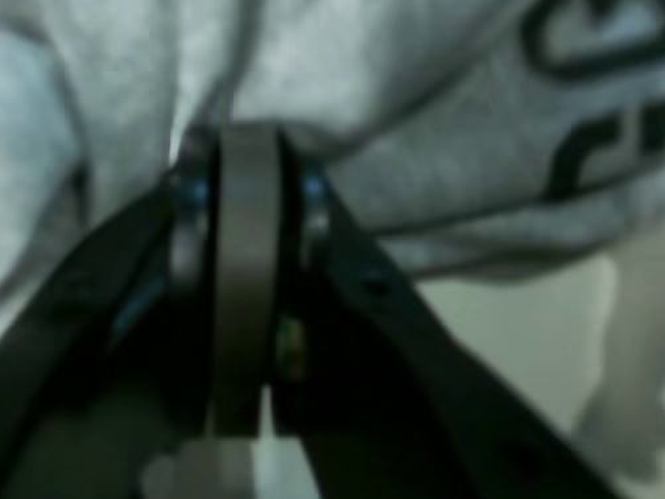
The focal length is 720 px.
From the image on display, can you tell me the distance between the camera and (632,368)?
0.157 m

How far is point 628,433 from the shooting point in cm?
15.6

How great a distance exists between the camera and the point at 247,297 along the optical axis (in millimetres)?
92

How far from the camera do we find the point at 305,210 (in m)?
0.095
